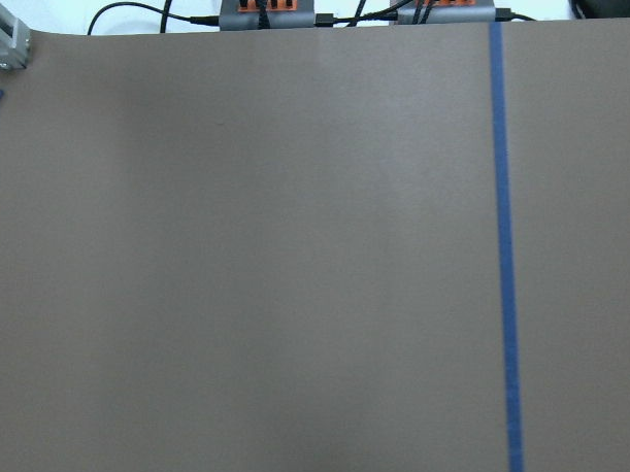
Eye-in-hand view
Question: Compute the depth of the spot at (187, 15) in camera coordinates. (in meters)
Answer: It's about 0.494 meters away.

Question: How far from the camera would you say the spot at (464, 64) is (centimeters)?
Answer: 37.3 centimeters, roughly.

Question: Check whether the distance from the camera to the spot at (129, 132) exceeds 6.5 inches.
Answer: Yes.

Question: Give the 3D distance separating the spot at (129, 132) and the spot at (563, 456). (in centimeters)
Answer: Roughly 39.1 centimeters in a straight line.

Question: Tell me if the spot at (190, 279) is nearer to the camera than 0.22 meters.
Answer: No.

